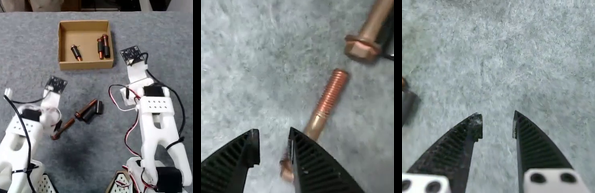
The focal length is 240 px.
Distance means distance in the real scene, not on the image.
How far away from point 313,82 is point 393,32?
0.175ft

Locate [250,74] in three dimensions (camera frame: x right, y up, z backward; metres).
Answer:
(-0.030, 0.014, -0.148)

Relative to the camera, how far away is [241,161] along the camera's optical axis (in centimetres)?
10.5

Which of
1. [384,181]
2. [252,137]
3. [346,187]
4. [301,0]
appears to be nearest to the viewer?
[346,187]

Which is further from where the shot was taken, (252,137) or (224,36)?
(224,36)

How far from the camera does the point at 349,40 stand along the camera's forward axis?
14.2 cm

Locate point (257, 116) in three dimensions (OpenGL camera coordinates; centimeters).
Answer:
(-2.6, -1.3, -15.4)

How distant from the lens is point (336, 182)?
9.2 cm

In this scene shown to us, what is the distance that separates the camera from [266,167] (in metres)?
0.16

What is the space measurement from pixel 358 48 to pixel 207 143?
11.3 centimetres

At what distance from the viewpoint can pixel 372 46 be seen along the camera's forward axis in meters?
0.14

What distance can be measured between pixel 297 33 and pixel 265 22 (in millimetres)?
20

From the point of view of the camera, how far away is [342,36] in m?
0.15

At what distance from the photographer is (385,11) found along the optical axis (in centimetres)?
13.4

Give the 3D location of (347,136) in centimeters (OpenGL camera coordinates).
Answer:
(3.2, -2.6, -15.9)

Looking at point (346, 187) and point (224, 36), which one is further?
point (224, 36)

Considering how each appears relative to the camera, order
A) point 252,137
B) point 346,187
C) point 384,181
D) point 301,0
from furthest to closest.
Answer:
point 384,181, point 301,0, point 252,137, point 346,187

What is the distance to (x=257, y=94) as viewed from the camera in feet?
0.50

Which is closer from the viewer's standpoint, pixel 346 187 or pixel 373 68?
pixel 346 187

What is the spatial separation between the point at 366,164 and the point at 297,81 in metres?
0.07

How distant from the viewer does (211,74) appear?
147 millimetres

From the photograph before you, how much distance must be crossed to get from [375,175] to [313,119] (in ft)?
0.19
